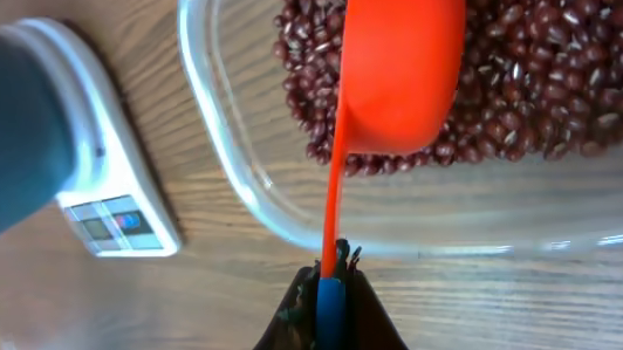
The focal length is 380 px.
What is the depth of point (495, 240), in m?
0.18
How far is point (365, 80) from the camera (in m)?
0.10
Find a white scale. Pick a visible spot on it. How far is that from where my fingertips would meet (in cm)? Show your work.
Where the fingertips would meet: pixel (341, 288), depth: about 9.5 cm
White scale: pixel (109, 199), depth: about 32.9 cm
Ahead = object depth - fingertip depth = 32.9 - 9.5 = 23.4 cm
Right of the fingertips: about -20.3 cm
Down from the fingertips: about 0.9 cm
Straight-line distance = sqrt(ahead^2 + right^2 + down^2) = sqrt(23.4^2 + (-20.3)^2 + 0.9^2) = 31.0 cm
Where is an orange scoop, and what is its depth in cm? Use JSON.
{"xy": [404, 34], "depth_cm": 9.9}
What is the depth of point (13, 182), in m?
0.25
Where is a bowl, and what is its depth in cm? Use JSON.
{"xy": [498, 207], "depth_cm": 17.7}
